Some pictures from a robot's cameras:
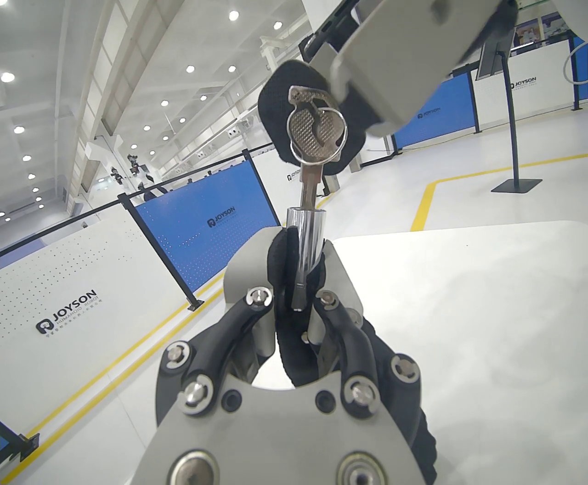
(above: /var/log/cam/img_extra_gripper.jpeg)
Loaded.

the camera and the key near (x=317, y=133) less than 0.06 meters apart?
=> no
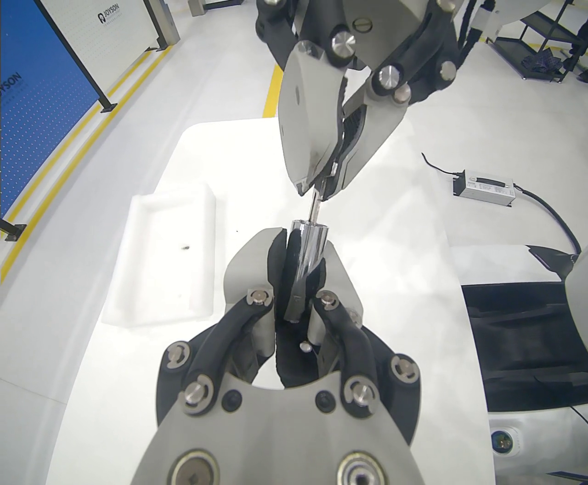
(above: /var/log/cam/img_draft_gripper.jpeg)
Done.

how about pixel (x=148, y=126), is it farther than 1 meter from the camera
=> yes
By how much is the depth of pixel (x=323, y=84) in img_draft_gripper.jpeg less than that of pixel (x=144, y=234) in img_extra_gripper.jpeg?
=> 1.94 meters
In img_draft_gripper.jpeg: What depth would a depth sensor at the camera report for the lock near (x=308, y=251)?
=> 0.10 meters
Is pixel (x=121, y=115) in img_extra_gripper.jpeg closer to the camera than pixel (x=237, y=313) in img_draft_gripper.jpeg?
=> no
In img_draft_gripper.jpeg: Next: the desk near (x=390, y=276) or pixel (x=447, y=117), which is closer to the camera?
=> the desk near (x=390, y=276)
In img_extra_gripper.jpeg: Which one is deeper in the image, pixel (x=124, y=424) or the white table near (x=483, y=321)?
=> pixel (x=124, y=424)
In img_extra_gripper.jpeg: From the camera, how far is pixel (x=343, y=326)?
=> 0.08 meters
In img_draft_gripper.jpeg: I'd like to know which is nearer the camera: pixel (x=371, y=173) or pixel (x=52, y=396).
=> pixel (x=371, y=173)
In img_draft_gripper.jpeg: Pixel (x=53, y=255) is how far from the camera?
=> 1.30 meters
